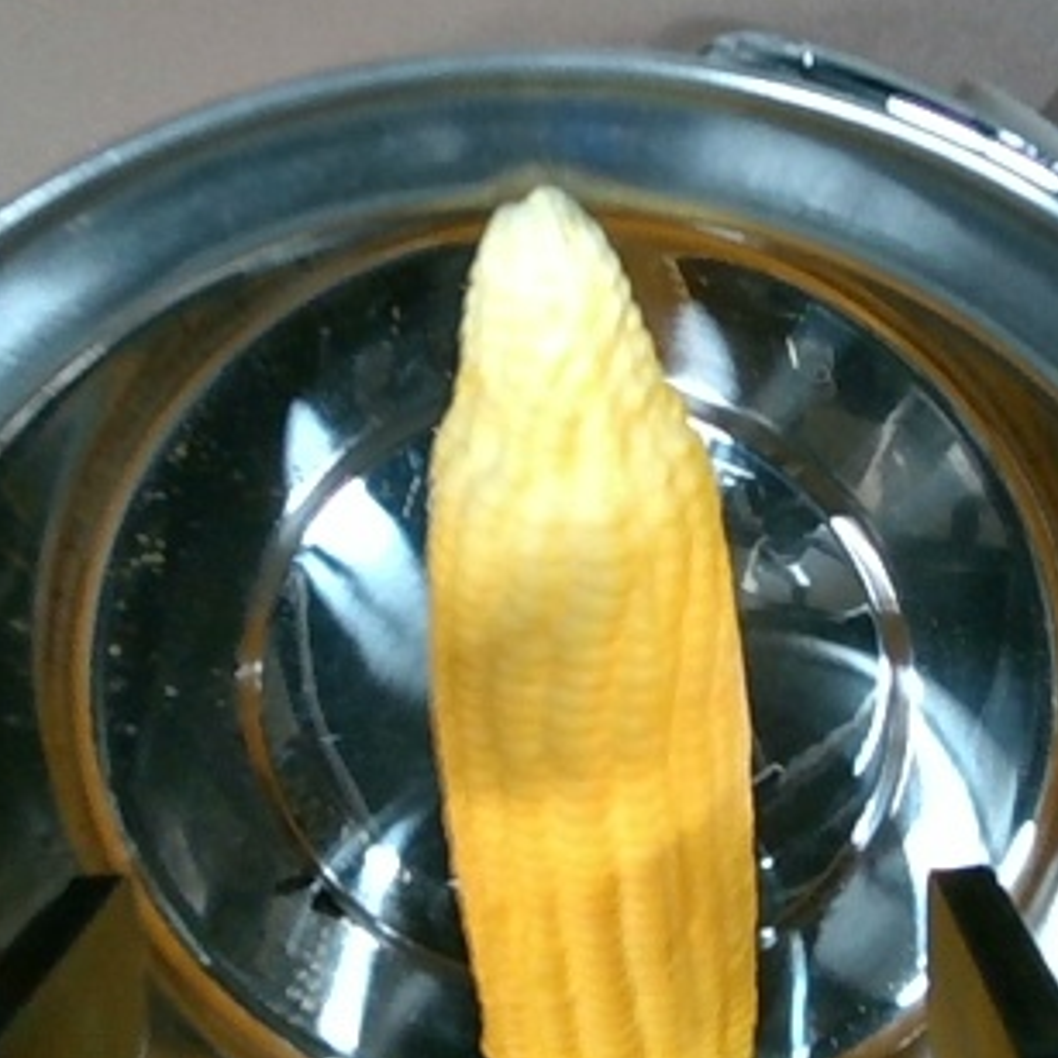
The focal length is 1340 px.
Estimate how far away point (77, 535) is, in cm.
22.7
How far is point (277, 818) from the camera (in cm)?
26.6
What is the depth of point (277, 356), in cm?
23.9
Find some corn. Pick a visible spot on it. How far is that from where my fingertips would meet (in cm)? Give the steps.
Where the fingertips would meet: pixel (541, 887), depth: about 16.4 cm
Corn: pixel (587, 646), depth: about 17.7 cm
Forward = object depth - fingertip depth = 17.7 - 16.4 = 1.3 cm
Right of the fingertips: about 0.5 cm
Down from the fingertips: about -2.7 cm
Straight-line distance = sqrt(forward^2 + right^2 + down^2) = sqrt(1.3^2 + 0.5^2 + (-2.7)^2) = 3.0 cm
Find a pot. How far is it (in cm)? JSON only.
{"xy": [49, 601], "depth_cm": 22.7}
